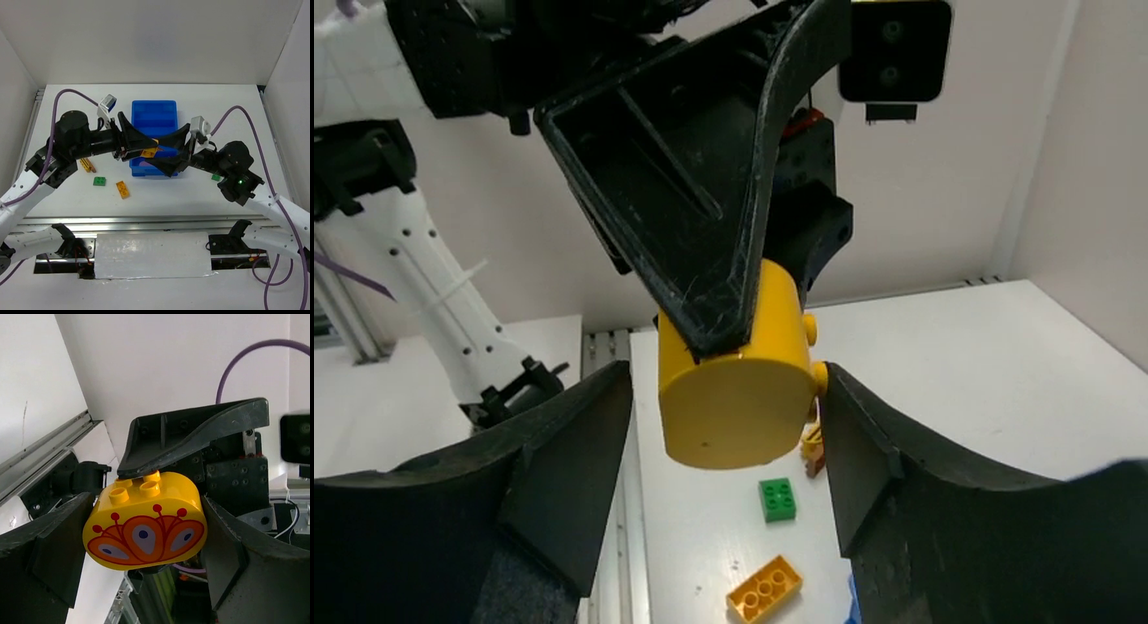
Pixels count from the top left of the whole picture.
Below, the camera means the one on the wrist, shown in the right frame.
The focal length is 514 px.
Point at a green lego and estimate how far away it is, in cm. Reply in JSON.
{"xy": [777, 498], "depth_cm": 53.0}
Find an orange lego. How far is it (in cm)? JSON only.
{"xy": [766, 587], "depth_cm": 45.5}
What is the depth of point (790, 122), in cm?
19.7
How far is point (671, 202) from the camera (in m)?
0.131
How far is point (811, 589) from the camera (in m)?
0.470
